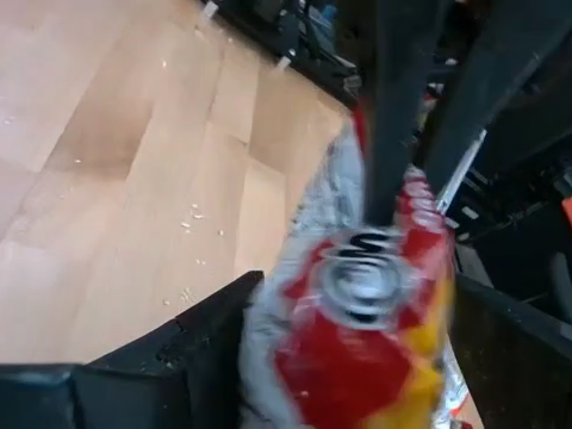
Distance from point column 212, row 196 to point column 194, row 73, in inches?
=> 5.8 inches
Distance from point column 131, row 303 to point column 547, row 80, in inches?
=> 9.4 inches
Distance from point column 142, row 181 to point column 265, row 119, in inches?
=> 7.2 inches
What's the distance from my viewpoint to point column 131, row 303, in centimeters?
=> 24.4 centimeters
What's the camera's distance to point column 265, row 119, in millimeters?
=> 434 millimeters
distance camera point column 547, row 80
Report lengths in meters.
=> 0.117 meters
